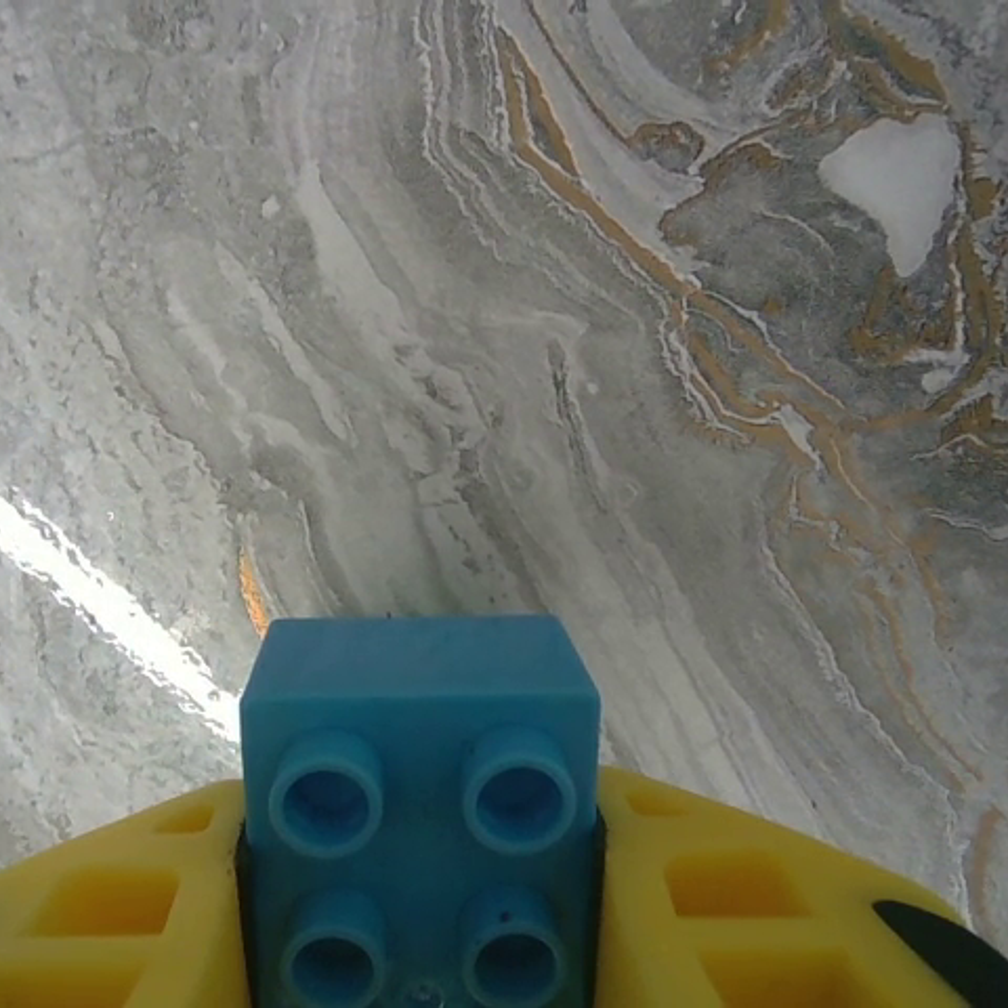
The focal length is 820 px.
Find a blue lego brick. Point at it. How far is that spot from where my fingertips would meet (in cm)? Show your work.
Where the fingertips would meet: pixel (415, 815), depth ≈ 9.3 cm
Blue lego brick: pixel (425, 750), depth ≈ 7.2 cm
Forward = object depth - fingertip depth = 7.2 - 9.3 = -2.1 cm
Right of the fingertips ≈ 0.1 cm
Down from the fingertips ≈ -1.4 cm
Total distance = √(forward² + right² + down²) = √((-2.1)² + 0.1² + (-1.4)²) = 2.5 cm
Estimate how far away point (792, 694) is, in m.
0.134
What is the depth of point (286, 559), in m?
0.127
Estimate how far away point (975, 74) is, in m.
0.113
